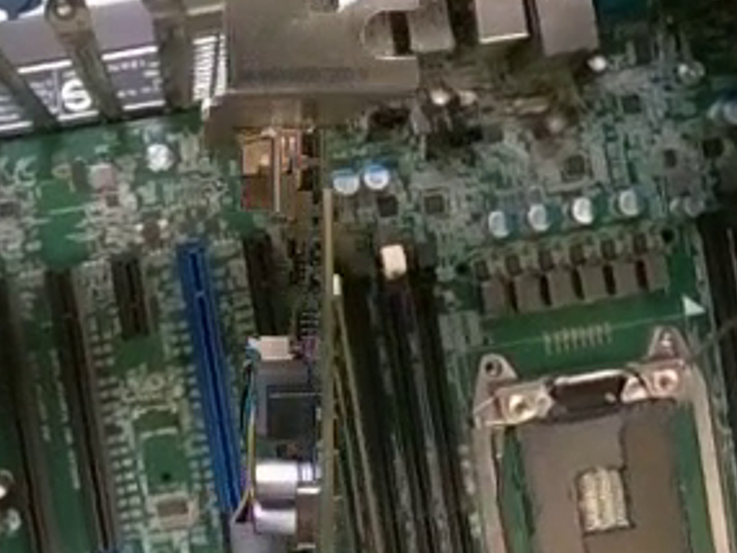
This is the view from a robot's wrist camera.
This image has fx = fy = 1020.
Estimate how far from the lens pixel (96, 104) is. (Unit: cm) Reply in plain English.
=> Its depth is about 28.3 centimeters.
How far does the camera sit from pixel (84, 91)? (Unit: cm) Reply in plain English.
=> 26.6 centimeters, roughly.
Depth of pixel (495, 210) from the viewer? (Unit: cm) Reply in plain English.
=> Looks like 33.2 centimeters.
What is the direct line distance between pixel (96, 104) and pixel (402, 306)? (Unit: cm) Reply in plain English.
=> I'd say 11.1 centimeters.
Is it pixel (554, 383) or pixel (174, 81) that's closer to the camera? Reply in plain English.
=> Closer: pixel (174, 81)
What depth would a depth sensor at the camera report for pixel (634, 458)? (Unit: cm) Reply in plain English.
=> About 33.6 centimeters from the camera.
How much distance separates the camera from pixel (402, 306)? (Unit: cm) Reply in plain English.
=> Maybe 32.2 centimeters.
how far apart pixel (634, 458) and pixel (84, 91)
(Unit: cm) Reply in plain English.
=> The distance is about 20.3 centimeters.
